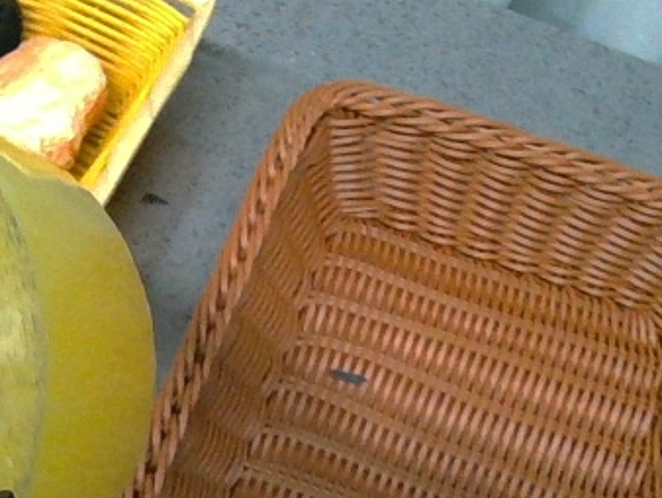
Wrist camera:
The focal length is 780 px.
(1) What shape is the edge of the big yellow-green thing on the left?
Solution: Its visible edge is curved and rounded.
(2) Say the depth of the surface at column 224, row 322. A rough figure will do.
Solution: Approximately 12 inches.
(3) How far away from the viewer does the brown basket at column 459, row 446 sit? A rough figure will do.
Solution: Approximately 13 inches.
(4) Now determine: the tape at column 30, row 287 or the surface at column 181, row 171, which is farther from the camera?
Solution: The surface at column 181, row 171.
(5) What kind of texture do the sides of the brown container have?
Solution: They have a woven, wicker-like texture.
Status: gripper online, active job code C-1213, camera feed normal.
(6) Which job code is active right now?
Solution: C-1213
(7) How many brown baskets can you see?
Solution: There is one brown basket.
